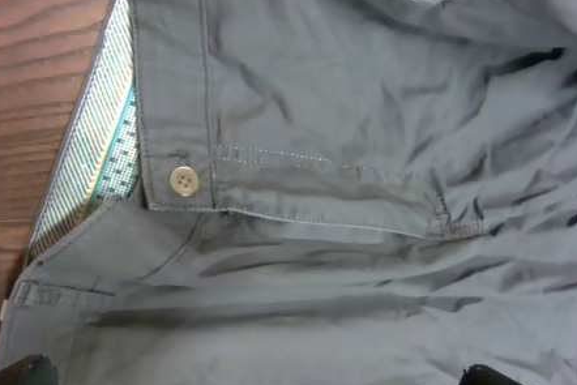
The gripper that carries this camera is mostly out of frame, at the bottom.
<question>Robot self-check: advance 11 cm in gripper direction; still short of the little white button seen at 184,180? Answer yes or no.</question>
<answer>yes</answer>
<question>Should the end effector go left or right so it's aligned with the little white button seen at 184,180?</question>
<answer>left</answer>
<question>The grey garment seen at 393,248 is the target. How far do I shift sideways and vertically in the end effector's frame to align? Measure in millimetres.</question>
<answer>right: 87 mm, down: 61 mm</answer>
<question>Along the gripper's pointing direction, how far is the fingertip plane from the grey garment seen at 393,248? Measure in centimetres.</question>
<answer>17.4 cm</answer>
